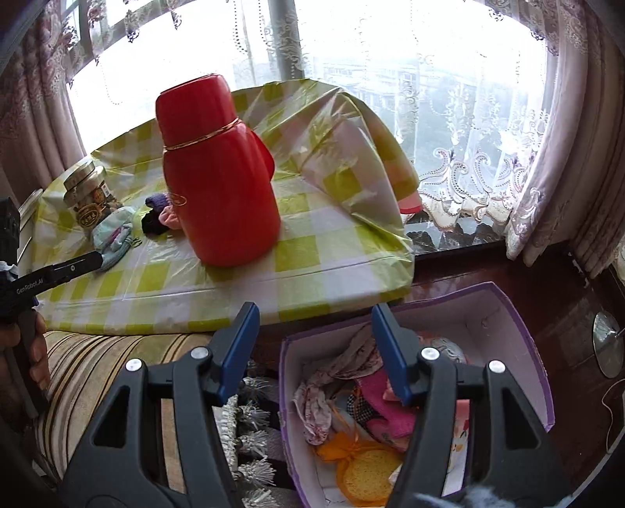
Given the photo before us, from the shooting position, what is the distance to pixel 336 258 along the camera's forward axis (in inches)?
11.79

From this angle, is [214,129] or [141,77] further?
[141,77]

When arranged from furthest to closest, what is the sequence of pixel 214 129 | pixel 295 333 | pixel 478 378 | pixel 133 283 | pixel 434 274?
pixel 434 274 → pixel 133 283 → pixel 295 333 → pixel 214 129 → pixel 478 378

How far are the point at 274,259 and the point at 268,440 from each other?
0.727 ft

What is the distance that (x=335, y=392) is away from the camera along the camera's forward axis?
27.8 centimetres

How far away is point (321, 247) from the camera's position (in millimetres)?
316

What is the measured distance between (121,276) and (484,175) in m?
1.224

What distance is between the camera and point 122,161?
0.567 meters

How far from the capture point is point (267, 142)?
0.507m

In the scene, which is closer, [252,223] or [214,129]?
[214,129]

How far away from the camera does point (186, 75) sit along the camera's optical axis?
53.5 centimetres

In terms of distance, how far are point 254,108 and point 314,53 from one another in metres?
0.265

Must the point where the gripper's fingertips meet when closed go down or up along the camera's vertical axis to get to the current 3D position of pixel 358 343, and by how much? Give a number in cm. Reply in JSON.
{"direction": "down", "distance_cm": 9.2}

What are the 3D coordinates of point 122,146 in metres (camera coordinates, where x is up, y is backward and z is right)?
(0.319, -0.558, -0.642)

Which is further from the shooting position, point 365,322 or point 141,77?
point 141,77

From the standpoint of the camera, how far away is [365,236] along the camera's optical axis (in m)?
0.321

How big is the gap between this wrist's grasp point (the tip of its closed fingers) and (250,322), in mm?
41

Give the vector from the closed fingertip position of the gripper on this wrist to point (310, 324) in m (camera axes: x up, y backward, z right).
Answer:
(-0.060, -0.143, -0.008)

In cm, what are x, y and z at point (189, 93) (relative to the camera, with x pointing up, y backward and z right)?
(14.6, -18.0, -12.5)

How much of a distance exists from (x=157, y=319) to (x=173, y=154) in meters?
0.205

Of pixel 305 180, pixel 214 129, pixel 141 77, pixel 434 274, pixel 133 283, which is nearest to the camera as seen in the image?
pixel 214 129

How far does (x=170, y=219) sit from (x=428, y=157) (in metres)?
0.831

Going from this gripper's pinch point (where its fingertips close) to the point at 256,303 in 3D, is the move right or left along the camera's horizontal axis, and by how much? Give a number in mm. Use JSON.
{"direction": "left", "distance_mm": 69}

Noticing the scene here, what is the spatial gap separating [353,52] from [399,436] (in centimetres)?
86.0

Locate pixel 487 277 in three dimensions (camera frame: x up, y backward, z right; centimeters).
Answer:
(-16.4, -92.1, 80.8)

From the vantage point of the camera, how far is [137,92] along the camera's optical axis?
50.9 centimetres

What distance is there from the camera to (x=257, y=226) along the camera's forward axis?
286 millimetres
